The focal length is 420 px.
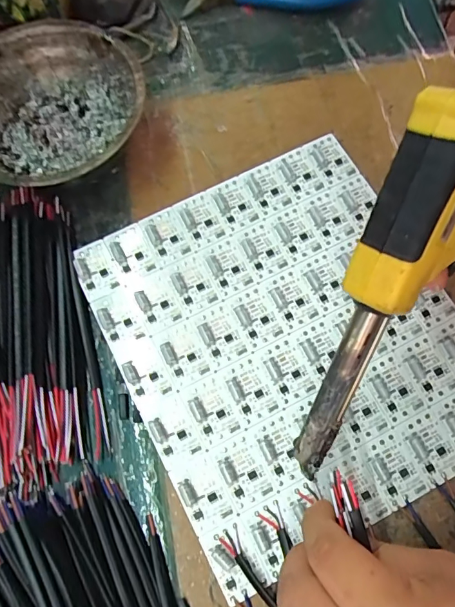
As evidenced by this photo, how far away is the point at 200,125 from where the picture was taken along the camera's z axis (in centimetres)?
33.9

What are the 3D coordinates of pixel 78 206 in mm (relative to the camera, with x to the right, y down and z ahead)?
(-103, -64, 327)

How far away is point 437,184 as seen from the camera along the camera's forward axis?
15.4cm

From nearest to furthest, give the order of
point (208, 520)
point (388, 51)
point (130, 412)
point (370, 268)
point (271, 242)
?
point (370, 268) → point (208, 520) → point (130, 412) → point (271, 242) → point (388, 51)

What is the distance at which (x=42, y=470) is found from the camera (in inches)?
9.65

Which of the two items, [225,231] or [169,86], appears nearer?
[225,231]

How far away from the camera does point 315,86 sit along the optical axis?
345 mm

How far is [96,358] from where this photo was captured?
27.7 centimetres

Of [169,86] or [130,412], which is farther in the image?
[169,86]

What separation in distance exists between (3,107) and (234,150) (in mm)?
168

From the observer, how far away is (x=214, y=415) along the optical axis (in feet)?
0.81

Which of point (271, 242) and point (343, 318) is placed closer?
point (343, 318)

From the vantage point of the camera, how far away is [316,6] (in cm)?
37.3

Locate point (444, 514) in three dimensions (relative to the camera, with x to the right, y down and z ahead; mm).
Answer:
(121, 118, 210)

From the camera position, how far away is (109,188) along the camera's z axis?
0.33 meters

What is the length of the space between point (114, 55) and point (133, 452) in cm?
26.6

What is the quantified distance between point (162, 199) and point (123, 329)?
0.10 meters

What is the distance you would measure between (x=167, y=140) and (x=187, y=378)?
0.18m

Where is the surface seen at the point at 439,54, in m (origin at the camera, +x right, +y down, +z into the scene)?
(0.164, -0.186, 0.344)

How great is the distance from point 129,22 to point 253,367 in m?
0.29

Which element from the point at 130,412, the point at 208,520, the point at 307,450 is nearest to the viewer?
the point at 307,450

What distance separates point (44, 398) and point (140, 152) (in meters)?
0.19

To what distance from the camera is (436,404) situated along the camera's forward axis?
23.5 cm
